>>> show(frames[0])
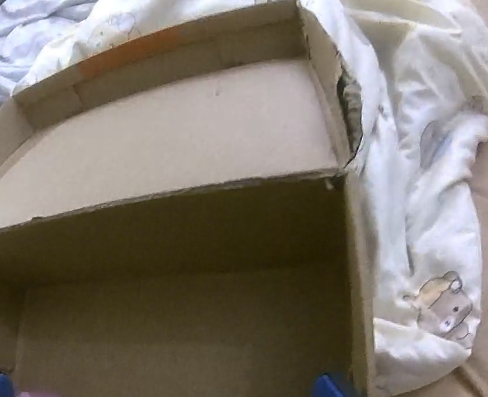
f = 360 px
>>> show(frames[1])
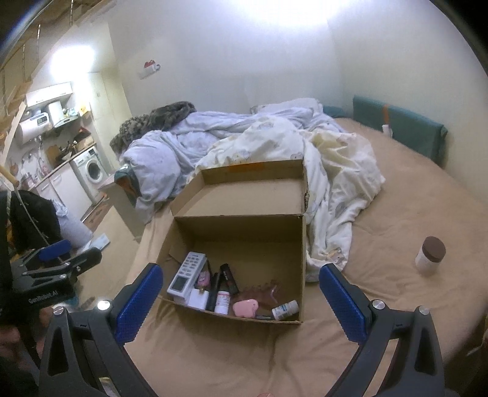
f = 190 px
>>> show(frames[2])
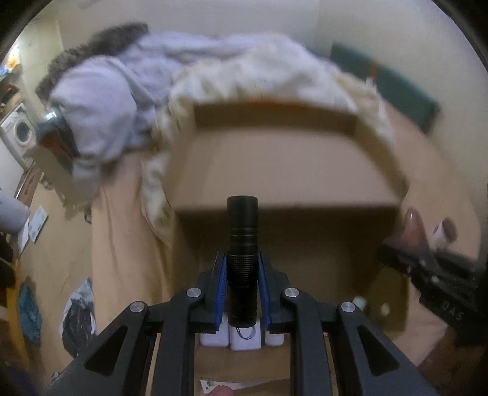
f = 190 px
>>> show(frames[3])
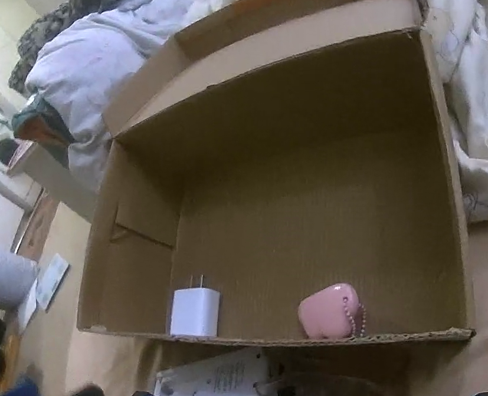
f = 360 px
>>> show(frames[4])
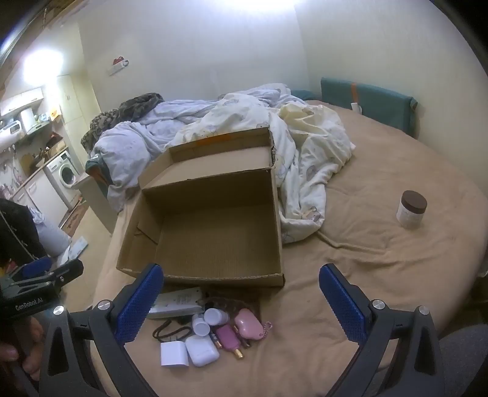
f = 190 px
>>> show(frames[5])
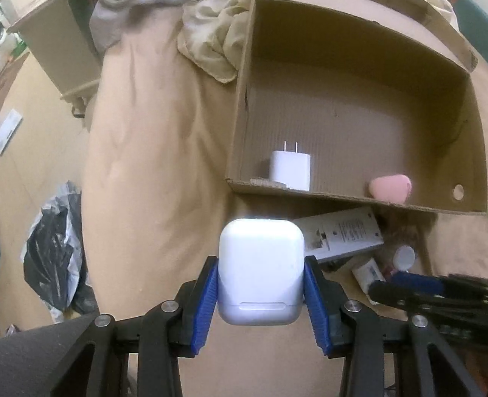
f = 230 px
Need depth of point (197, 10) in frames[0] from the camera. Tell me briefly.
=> Depth: 30.0 cm.
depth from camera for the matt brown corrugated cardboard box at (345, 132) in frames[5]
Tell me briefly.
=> 25.4 cm.
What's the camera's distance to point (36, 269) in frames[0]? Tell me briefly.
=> 23.1 cm from the camera.
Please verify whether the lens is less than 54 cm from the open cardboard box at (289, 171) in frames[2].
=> Yes
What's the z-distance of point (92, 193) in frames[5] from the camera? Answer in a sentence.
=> It's about 23.9 cm away.
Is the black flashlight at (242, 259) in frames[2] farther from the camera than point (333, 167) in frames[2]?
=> No
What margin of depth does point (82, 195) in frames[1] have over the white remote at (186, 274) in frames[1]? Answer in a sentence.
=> My estimate is 164.6 cm.
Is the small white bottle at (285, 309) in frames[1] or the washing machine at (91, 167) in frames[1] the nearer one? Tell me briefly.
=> Going with the small white bottle.
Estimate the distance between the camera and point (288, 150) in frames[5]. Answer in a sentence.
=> I'd estimate 25.0 cm.
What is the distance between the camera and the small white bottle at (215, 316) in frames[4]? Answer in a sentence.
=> The depth is 23.9 cm.
